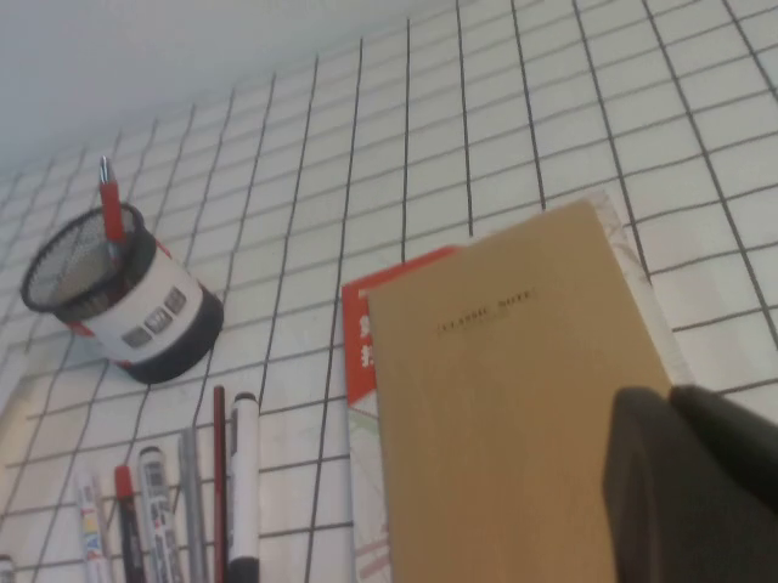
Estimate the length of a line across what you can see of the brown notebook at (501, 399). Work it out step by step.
Real span ≈ 14.2 cm
Endpoints: (379, 411), (668, 385)
Apparent span = √((668 − 379)² + (411 − 385)²) = 290 px
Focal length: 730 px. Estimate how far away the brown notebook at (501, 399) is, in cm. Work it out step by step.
Depth = focal length × real span / apparent span = 730 × 14.2 / 290 = 35.7 cm
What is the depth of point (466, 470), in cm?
34.1
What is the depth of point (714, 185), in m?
0.414
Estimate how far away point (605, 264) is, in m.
0.375
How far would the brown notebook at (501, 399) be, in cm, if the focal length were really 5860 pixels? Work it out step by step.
Depth = focal length × real span / apparent span = 5860 × 14.2 / 290 = 286.9 cm
